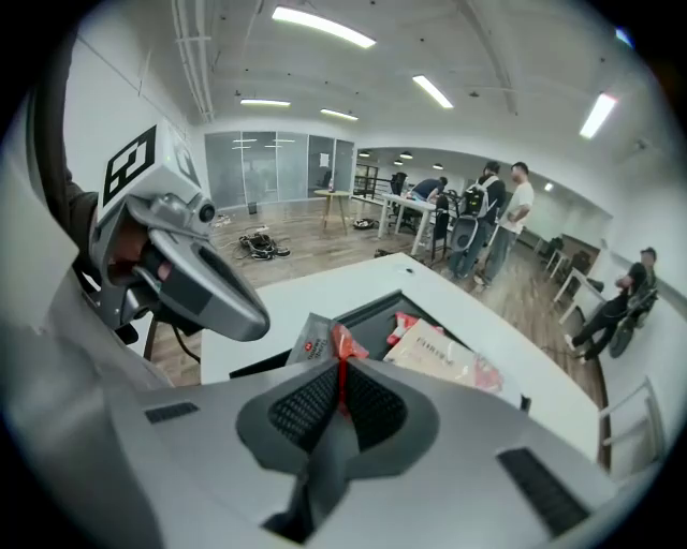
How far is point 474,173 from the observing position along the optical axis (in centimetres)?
304.9

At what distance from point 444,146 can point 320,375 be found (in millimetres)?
4943

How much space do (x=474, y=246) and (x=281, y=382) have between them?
2.361m

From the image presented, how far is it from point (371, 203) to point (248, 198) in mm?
3786

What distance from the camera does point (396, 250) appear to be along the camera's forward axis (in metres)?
2.388

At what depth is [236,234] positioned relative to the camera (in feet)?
7.971

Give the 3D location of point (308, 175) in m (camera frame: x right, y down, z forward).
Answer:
(-1.142, -3.198, 4.503)

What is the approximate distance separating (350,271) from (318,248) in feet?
6.183

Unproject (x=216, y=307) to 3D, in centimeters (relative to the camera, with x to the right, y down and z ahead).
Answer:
(-7.7, 1.8, 8.1)

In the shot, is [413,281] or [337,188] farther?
[337,188]

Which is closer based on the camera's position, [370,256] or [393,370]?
[393,370]

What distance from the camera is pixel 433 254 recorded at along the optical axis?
6.963ft

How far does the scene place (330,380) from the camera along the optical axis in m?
0.093

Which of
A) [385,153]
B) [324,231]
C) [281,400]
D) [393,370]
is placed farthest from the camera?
[385,153]

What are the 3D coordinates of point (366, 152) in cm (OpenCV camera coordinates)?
(72.6, -425.7, 469.4)

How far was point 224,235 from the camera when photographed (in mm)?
2387

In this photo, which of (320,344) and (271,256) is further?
(271,256)

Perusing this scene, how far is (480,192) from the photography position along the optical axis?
1.411 meters

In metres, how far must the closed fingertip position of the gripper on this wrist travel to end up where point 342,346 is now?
0.010

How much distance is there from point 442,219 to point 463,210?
1.119ft

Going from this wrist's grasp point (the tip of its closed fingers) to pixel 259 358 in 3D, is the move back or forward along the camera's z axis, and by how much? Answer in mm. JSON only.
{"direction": "forward", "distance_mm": 102}

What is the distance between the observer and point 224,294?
3.43 inches

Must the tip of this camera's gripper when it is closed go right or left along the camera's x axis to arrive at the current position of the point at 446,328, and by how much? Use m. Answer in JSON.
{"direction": "right", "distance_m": 0.144}

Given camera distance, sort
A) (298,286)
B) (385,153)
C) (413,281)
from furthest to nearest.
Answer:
(385,153) > (413,281) > (298,286)

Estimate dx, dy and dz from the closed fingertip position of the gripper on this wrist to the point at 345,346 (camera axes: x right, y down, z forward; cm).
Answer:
(0.7, -0.1, 0.9)

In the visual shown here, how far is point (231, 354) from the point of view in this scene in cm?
20.4

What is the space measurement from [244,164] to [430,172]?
520.3 centimetres
